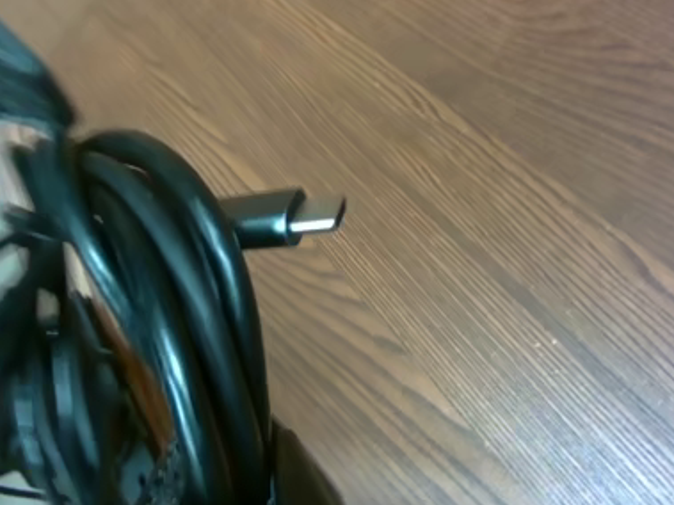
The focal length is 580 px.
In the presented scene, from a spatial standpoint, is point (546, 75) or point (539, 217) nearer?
point (539, 217)

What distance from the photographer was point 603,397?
38.4 centimetres

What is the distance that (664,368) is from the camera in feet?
1.25

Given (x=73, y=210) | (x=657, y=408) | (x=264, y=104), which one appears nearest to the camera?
(x=73, y=210)

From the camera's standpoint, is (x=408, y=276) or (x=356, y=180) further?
(x=356, y=180)

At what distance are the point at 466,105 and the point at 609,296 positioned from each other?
0.19 m

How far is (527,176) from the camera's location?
0.46m

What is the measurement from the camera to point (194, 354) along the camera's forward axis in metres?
0.09

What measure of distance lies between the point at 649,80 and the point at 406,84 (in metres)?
0.18

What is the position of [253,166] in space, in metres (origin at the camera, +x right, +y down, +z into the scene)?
(-0.081, -0.083, 0.550)

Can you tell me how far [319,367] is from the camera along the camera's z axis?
17.61 inches

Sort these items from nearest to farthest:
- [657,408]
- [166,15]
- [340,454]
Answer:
[657,408], [340,454], [166,15]

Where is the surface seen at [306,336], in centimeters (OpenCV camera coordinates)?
(-2.5, 6.7, 46.1)

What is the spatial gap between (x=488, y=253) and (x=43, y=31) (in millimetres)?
668

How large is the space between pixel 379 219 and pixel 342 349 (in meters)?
0.11

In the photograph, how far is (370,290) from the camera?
0.46m

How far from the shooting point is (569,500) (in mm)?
366

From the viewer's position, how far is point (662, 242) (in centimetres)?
41.0

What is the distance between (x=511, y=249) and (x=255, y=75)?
0.32 meters

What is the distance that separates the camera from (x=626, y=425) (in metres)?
0.37

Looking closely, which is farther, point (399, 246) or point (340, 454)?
point (399, 246)

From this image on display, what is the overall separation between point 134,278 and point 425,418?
35.3cm

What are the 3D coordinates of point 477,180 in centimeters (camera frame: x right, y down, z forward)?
(10.7, -5.6, 47.0)
